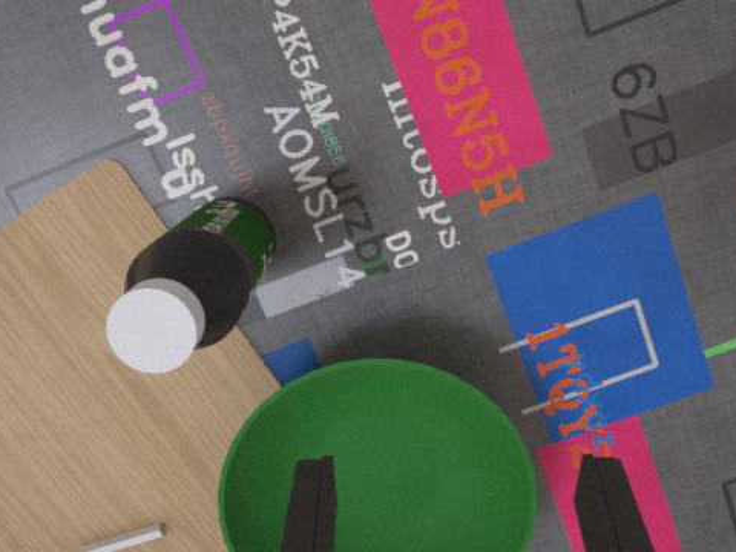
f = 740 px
More than 300 millimeters between the camera and the bowl near (390,462)? Answer yes or no. Answer: yes
How far is the spot at (266,448) from the bottle near (190,284)? Reply in plain English. Answer: Straight-line distance, the spot at (266,448) to the bottle near (190,284): 158 millimeters.
Find the distance between the bottle near (190,284) and the camera. Use a full sentence. Answer: As far as I can tell, the bottle near (190,284) is 266 millimeters from the camera.
depth of the spot at (85,367)
Use a full sentence. Answer: In this image, the depth of the spot at (85,367) is roughly 406 millimeters.
How far back from the lens is the spot at (575,324)? Use a full sentence. Answer: Seen from the camera, the spot at (575,324) lies at a depth of 400 millimeters.
At what distance from the camera does the spot at (178,459) appear? Use a full sentence. Answer: The spot at (178,459) appears at a camera distance of 420 millimeters.
What's the range from the camera to the spot at (6,267)? Use a full sentence. Answer: The range from the camera to the spot at (6,267) is 392 millimeters.
what depth is the spot at (77,26) at
Use a full sentence. Answer: From the viewpoint of this photo, the spot at (77,26) is 363 millimeters away.
